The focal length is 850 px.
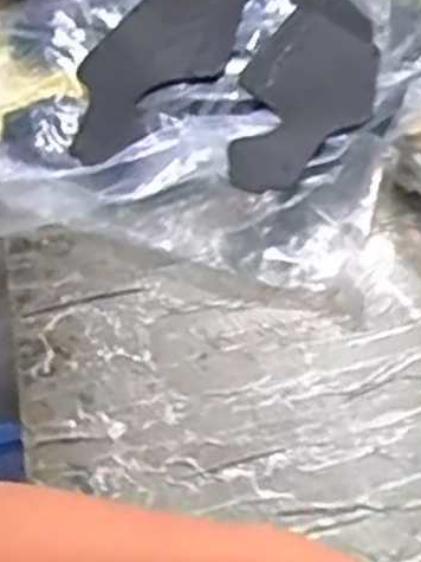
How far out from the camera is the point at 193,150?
1.842 ft

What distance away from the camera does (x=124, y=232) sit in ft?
1.882

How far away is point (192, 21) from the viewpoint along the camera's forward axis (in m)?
0.650

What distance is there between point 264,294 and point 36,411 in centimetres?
15.1

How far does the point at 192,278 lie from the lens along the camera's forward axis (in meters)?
0.550

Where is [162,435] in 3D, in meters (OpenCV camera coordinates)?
(-0.026, 0.086, 0.486)

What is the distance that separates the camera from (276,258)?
53.5 centimetres

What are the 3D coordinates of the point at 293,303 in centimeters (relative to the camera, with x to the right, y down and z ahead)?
(5.2, 1.4, 53.3)

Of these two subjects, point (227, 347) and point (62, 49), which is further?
point (62, 49)

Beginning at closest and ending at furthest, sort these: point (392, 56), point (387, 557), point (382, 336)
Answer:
point (387, 557) → point (382, 336) → point (392, 56)

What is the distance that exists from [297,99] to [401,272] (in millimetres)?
144

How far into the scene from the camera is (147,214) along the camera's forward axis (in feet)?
1.880

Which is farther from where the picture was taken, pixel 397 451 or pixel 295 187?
pixel 295 187

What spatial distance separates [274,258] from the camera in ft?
1.758

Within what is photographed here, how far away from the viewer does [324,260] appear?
546 mm

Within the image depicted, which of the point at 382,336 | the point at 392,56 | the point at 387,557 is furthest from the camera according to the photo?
the point at 392,56

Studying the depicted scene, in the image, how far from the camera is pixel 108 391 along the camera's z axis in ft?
1.653

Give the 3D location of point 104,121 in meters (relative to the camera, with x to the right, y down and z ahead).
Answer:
(-0.074, -0.112, 0.600)

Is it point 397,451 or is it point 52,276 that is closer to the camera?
point 397,451

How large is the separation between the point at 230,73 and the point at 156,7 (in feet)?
0.311

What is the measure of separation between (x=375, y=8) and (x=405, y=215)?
0.546 ft

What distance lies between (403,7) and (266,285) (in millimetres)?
237

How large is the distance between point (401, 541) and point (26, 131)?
36.8 cm
